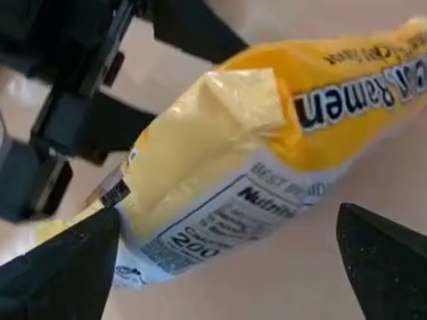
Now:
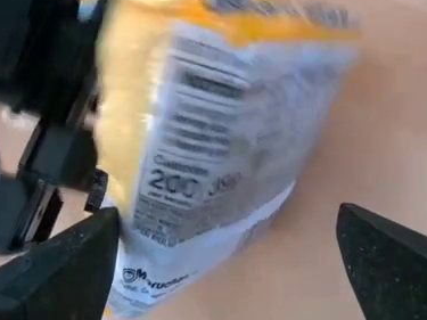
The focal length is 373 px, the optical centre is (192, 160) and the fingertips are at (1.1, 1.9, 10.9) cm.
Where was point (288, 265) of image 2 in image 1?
[300, 253]
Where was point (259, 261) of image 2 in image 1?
[270, 246]
